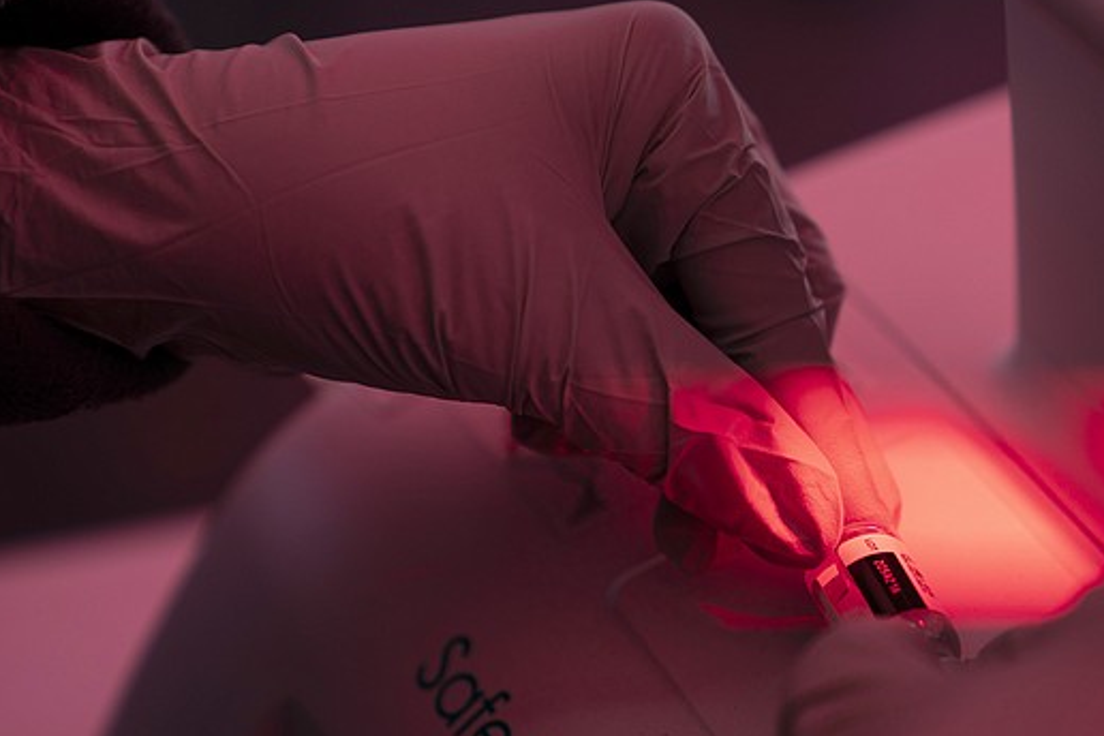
### What would you say the width of the vaccine vial seen at (880, 585) is? [inches]
roughly 0.7in

